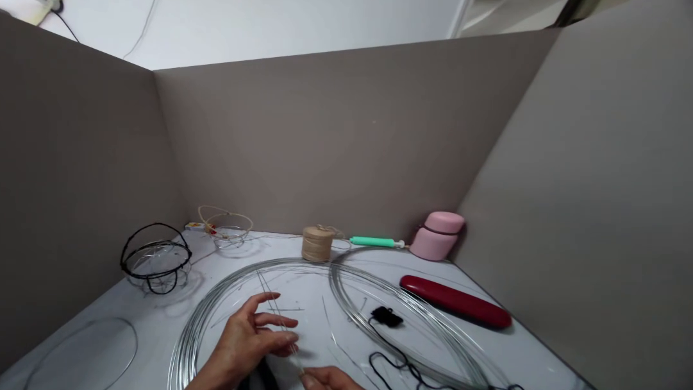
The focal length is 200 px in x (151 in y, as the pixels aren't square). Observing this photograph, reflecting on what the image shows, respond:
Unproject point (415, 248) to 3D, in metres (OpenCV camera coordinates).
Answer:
(0.174, 0.203, 0.696)

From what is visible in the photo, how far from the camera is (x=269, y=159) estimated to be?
3.007ft

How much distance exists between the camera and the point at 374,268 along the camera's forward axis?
0.579 metres

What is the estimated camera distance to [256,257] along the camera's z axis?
0.503 metres

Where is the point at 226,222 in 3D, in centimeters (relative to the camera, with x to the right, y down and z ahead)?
(-43.5, 13.9, 67.8)

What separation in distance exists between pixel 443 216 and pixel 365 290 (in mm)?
312

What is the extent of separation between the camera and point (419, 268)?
63.2cm

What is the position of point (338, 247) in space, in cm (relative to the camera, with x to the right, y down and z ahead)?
(-2.3, 20.4, 63.5)

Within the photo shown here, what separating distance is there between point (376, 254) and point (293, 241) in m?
0.235

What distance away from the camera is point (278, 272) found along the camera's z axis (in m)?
0.465

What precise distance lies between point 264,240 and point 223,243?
0.426ft

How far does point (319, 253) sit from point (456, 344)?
0.945 ft

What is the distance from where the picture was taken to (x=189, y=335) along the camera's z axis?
0.830 ft

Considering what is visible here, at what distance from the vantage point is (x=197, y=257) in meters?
0.441

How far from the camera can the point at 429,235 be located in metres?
0.670

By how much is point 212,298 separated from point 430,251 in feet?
1.913

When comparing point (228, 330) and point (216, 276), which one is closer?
point (228, 330)

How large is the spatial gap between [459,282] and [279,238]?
0.452 metres

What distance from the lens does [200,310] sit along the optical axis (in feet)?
0.986
